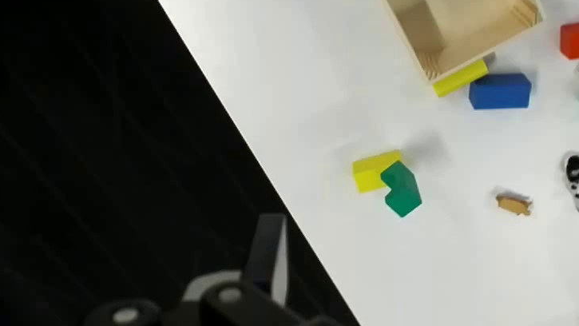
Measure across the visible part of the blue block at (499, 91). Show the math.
Real span: about 6.5 cm
Endpoints: (469, 92), (530, 90)
Apparent span = sqrt((530 - 469)^2 + (92 - 90)^2) = 61 px
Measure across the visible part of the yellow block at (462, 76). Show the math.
Real span: about 5.8 cm
Endpoints: (435, 90), (485, 65)
Apparent span = sqrt((485 - 435)^2 + (90 - 65)^2) = 56 px
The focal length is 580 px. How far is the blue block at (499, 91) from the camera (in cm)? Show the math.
Distance = focal length * real span / apparent span = 580 * 6.5 / 61 = 61.8 cm
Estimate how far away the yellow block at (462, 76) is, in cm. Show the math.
Distance = focal length * real span / apparent span = 580 * 5.8 / 56 = 60.1 cm
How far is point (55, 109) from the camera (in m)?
1.44
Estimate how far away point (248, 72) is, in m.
0.65
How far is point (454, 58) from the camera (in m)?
0.61
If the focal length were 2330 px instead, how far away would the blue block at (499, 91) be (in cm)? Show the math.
Distance = focal length * real span / apparent span = 2330 * 6.5 / 61 = 248.3 cm
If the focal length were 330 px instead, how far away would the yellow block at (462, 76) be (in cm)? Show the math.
Distance = focal length * real span / apparent span = 330 * 5.8 / 56 = 34.2 cm
